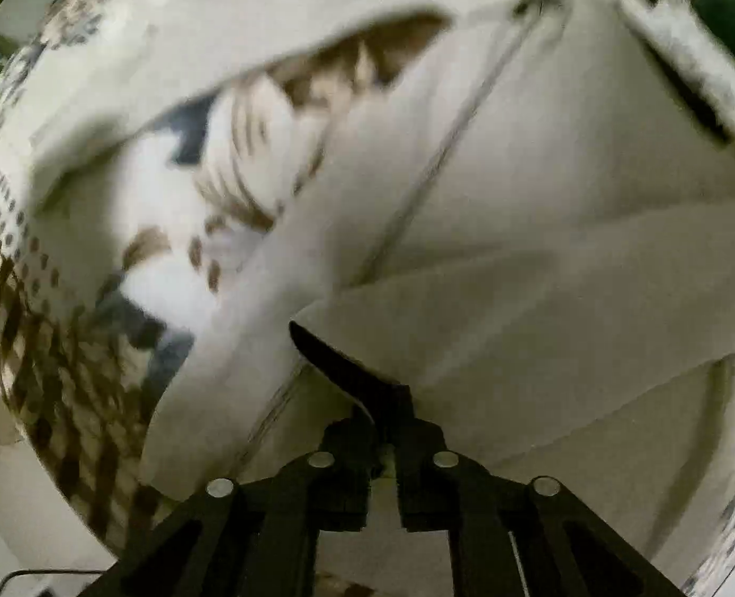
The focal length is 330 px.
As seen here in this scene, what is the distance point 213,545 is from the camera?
41mm

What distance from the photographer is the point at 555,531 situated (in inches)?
1.61

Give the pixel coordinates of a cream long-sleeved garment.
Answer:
(516,207)

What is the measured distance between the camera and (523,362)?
0.10m

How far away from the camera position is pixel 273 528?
0.153 ft

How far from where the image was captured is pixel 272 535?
4.5 centimetres
